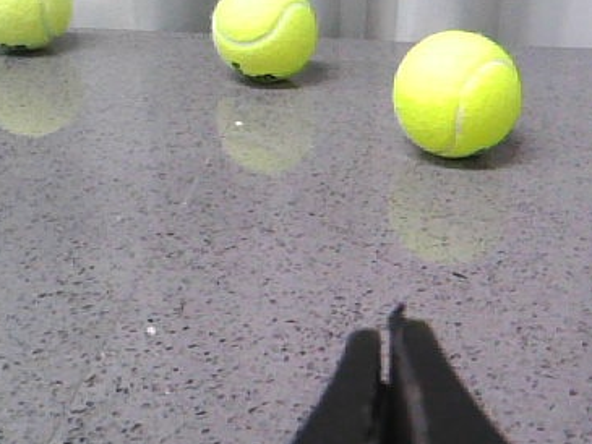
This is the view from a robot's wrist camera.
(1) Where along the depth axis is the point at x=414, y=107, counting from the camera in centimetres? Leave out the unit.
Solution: 39.0
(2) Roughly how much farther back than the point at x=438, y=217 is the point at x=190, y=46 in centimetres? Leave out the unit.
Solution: 24.9
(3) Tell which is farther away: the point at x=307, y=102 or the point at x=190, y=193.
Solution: point at x=307, y=102
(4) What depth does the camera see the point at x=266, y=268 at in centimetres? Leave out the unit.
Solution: 32.0
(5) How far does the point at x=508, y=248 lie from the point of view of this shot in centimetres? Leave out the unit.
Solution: 33.3
